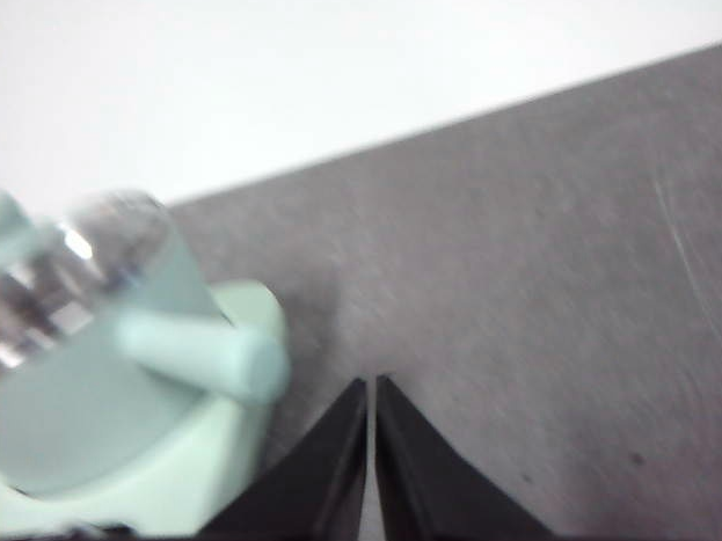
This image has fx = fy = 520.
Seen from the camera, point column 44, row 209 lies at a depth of 32 inches.
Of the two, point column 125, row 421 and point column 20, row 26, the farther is point column 20, row 26.
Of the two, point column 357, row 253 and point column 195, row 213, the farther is point column 195, row 213.
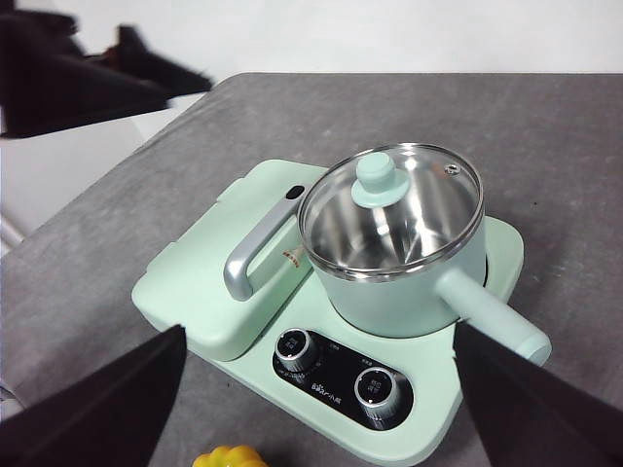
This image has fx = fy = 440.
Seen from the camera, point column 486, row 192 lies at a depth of 21 inches.
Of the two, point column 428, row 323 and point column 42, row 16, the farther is point column 428, row 323.
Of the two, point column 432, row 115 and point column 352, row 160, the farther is point column 432, row 115.
